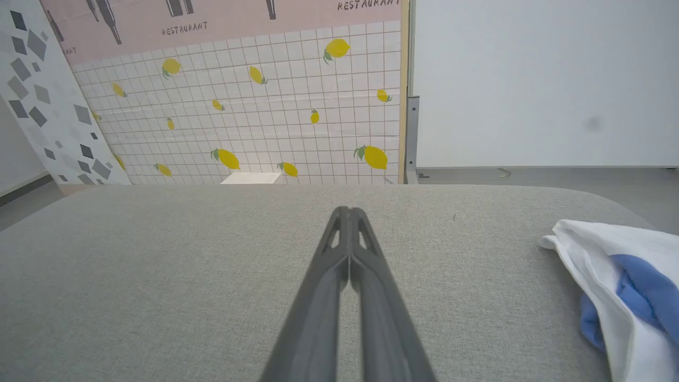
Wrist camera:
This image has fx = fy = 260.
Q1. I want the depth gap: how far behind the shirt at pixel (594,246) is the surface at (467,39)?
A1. 63.6 cm, approximately.

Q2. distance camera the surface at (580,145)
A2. 95.9 cm, roughly.

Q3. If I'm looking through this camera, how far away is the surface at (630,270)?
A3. Roughly 19.0 cm.

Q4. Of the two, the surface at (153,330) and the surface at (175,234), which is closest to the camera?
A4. That would be the surface at (153,330).

